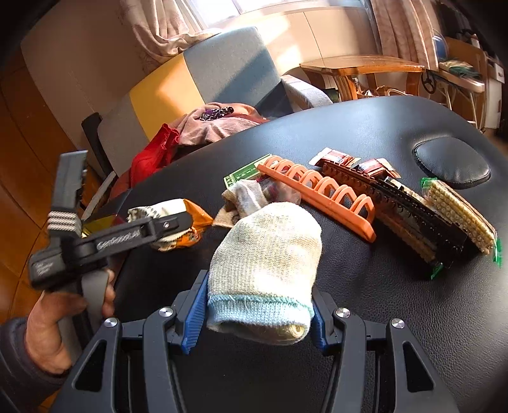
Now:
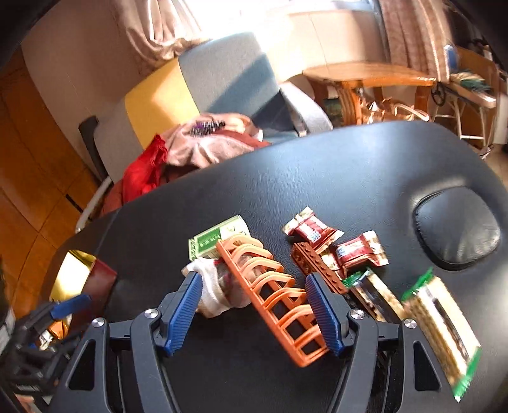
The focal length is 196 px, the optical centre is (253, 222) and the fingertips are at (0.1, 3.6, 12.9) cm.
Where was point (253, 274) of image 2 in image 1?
[298, 175]
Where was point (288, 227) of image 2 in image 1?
[313, 161]
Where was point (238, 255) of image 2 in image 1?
[281, 167]
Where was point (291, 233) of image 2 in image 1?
[318, 162]
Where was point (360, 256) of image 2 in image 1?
[378, 168]
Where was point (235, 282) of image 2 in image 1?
[281, 189]
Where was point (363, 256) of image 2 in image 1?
[380, 168]
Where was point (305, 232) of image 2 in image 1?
[331, 159]
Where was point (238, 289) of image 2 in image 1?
[284, 193]
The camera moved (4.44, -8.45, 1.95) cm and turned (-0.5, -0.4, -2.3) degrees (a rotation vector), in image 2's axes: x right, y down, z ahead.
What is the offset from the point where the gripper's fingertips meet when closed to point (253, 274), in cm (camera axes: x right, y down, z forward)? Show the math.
In image 1: (298, 175)
Lens distortion: small
Corrected for the turn = (298, 175) rotated by (0.5, 0.4, 2.3) degrees = (301, 175)
Shift in y = 175 - 274 = -99 px
Pixels from centre = 175 - 222 = -47 px
Depth = (focal length · move down - pixels from centre · move ahead) / shift = (196 · (-8.45) - (-47) · 1.95) / (-99) = (-1656.2 - (-91.65)) / (-99) = -1564.55 / (-99) = 15.8 cm
Right of the camera = (x - centre x) · depth / focal length = (253 - 253) · 15.8 / 196 = 0.0 cm
Down from the camera = (y - centre y) · depth / focal length = (274 - 222) · 15.8 / 196 = 4.2 cm
Offset = (right, down, depth) - fingertips = (0.0, 4.2, 15.8) - (0.1, 3.6, 12.9) = (-0.1, 0.6, 2.9) cm
Would closing now pinch that exact spot? no
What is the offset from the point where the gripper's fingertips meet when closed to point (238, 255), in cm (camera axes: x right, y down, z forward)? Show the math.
In image 1: (281, 167)
Lens distortion: small
Corrected for the turn = (281, 167) rotated by (0.5, 0.4, 2.3) degrees = (285, 166)
Shift in y = 166 - 255 = -89 px
Pixels from centre = 166 - 222 = -56 px
Depth = (focal length · move down - pixels from centre · move ahead) / shift = (196 · (-8.45) - (-56) · 1.95) / (-89) = (-1656.2 - (-109.2)) / (-89) = -1547 / (-89) = 17.4 cm
Right of the camera = (x - centre x) · depth / focal length = (238 - 253) · 17.4 / 196 = -1.3 cm
Down from the camera = (y - centre y) · depth / focal length = (255 - 222) · 17.4 / 196 = 2.9 cm
Offset = (right, down, depth) - fingertips = (-1.3, 2.9, 17.4) - (0.1, 3.6, 12.9) = (-1.4, -0.7, 4.5) cm
Would closing now pinch that exact spot? no
